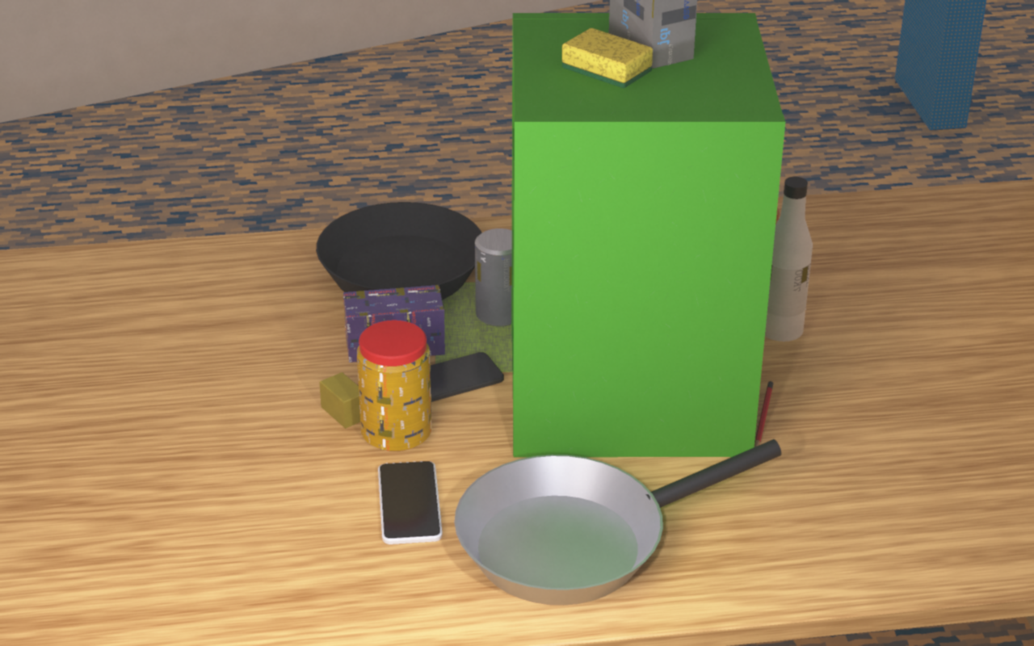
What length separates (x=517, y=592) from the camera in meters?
2.072

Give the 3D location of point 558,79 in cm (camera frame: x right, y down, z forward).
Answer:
(4.8, -27.9, 212.6)

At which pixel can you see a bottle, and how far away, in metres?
(789, 266), 2.448 metres

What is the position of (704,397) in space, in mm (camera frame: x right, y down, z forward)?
(227, 91, 2252)

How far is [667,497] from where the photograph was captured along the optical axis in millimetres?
2173

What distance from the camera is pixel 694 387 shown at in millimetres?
2243

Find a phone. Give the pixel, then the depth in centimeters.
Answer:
(463, 375), 243.0 centimeters

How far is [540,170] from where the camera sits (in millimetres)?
2073

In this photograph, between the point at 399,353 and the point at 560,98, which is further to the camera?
the point at 399,353

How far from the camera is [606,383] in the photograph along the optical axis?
88.13 inches

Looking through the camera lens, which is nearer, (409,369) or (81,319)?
(409,369)

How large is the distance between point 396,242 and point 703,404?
64.6 cm

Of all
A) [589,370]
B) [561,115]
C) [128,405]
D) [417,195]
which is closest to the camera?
[561,115]

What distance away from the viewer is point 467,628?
2049 millimetres

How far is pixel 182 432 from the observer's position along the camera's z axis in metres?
2.342

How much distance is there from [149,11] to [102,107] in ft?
0.863

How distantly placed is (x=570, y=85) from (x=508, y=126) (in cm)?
239.0

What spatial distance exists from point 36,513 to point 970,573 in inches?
43.18

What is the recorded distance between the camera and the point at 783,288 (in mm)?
2469
